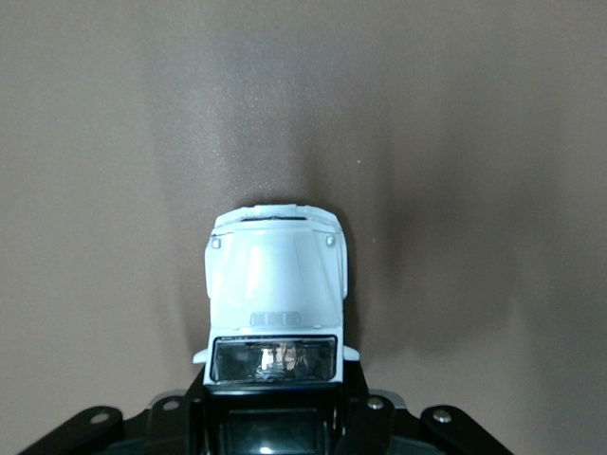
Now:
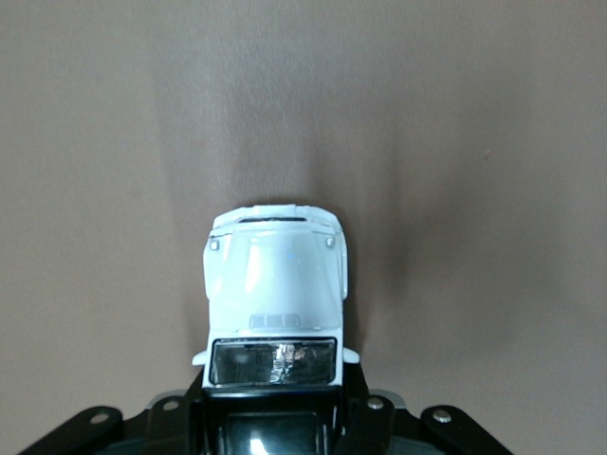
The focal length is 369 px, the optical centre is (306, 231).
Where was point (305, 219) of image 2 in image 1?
moved
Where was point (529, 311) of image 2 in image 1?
out of view
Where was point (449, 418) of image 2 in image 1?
on the gripper
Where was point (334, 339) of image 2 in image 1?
moved
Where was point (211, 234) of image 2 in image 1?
moved
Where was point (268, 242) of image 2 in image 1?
moved
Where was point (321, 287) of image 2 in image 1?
moved
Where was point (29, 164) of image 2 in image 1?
out of view
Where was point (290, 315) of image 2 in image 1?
moved
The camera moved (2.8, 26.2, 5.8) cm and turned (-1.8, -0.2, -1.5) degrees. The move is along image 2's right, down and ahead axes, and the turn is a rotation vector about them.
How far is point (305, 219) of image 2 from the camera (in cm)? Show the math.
In image 1: it moved, so can't triangulate
Estimated depth ≈ 12.8 cm
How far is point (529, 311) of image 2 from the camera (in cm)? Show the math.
In image 1: out of view, so can't triangulate
Estimated depth ≈ 14.9 cm
